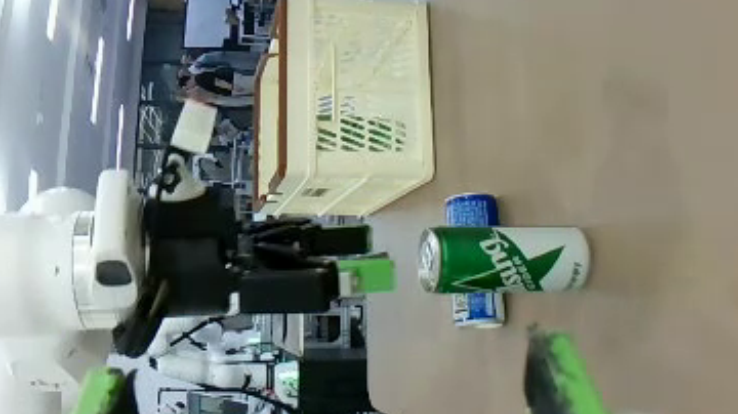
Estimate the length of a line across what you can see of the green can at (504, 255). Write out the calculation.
Actual size ≈ 5.1 cm
Endpoints: (504, 228), (504, 292)
Size in pixels = 292 - 228 = 64 px
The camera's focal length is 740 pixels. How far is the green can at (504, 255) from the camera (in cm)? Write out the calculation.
Depth = focal length * actual size / size in pixels = 740 * 5.1 / 64 = 59.0 cm
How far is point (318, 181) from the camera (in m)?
0.96
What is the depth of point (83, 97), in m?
4.68
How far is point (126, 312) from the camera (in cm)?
48.8
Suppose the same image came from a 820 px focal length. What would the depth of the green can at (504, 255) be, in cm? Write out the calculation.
Depth = focal length * actual size / size in pixels = 820 * 5.1 / 64 = 65.3 cm
